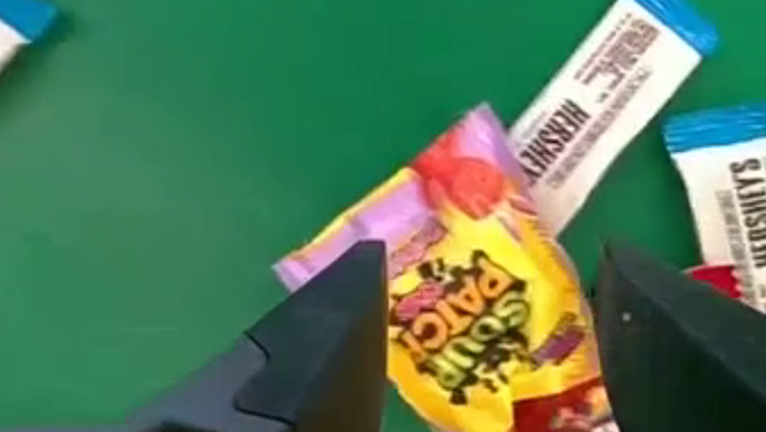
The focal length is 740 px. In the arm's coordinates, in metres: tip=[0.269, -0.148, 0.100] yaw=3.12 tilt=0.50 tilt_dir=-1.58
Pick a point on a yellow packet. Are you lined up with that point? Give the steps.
Yellow packet: pixel (469, 308)
Going straight down, the gripper lands at: (472, 263)
Offset right in the image ≈ -0.001 m
Offset up in the image ≈ -0.012 m
Image right, in the arm's axes = (cos(yaw), sin(yaw)) = (cos(3.12), sin(3.12)) = (-1.000, 0.022)
Image up, in the arm's axes = (-sin(yaw), cos(yaw)) = (-0.022, -1.000)
Move = offset right · image right + offset up · image up = -0.001 · (-1.000, 0.022) + (-0.012) · (-0.022, -1.000) = (0.001, 0.012) m
Goal = tip + move = (0.269, -0.148) + (0.001, 0.012) = (0.270, -0.136) m
Length of the move = √(0.001² + 0.012²) = 0.012 m
Lined up (within 0.02 m)? 0.012 < 0.02, so yes
